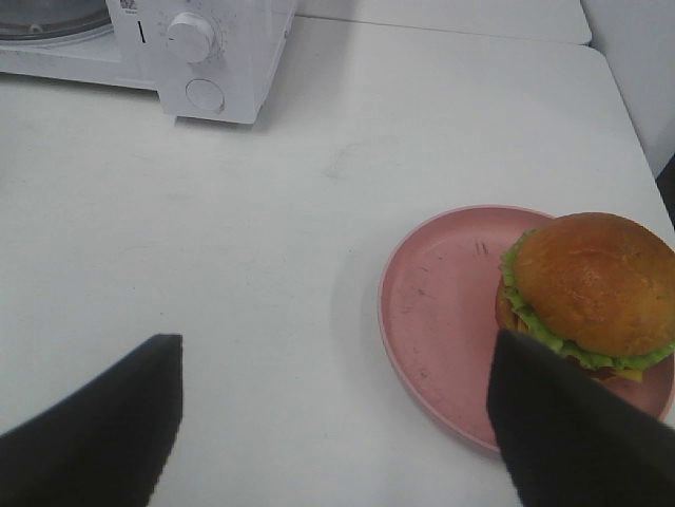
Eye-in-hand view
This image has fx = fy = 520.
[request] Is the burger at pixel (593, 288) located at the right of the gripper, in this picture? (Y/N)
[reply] Y.
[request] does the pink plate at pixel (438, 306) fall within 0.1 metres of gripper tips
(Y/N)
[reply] N.
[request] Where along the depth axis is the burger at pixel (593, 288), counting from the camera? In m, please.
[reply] Approx. 0.318 metres.
